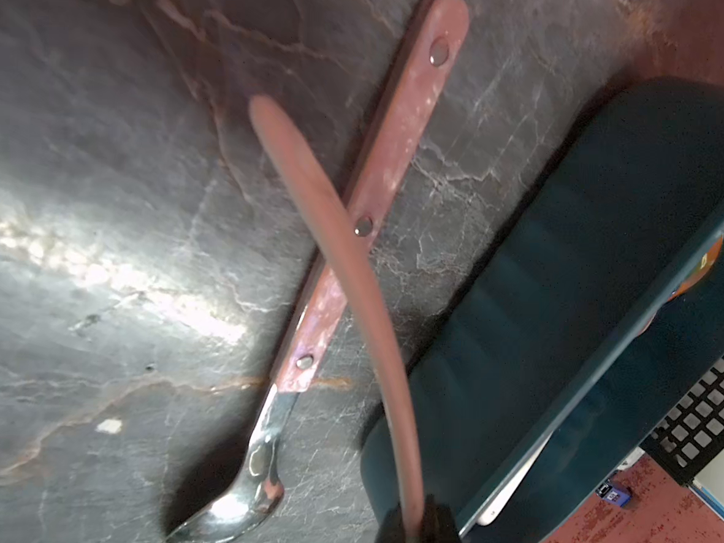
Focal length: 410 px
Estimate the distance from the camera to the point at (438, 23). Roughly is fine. Approx. 10 centimeters.
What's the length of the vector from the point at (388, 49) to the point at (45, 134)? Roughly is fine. Approx. 7 centimeters.
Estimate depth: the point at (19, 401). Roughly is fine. Approx. 11 centimeters.
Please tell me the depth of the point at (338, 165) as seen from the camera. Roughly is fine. Approx. 12 centimeters.
